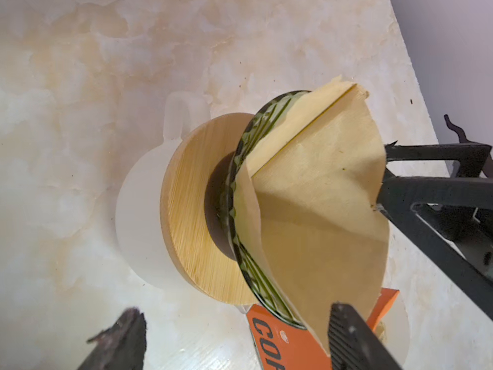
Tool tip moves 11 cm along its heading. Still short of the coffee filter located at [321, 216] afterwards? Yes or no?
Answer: No.
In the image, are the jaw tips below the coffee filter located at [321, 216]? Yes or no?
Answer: Yes.
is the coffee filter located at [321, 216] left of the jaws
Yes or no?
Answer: No.
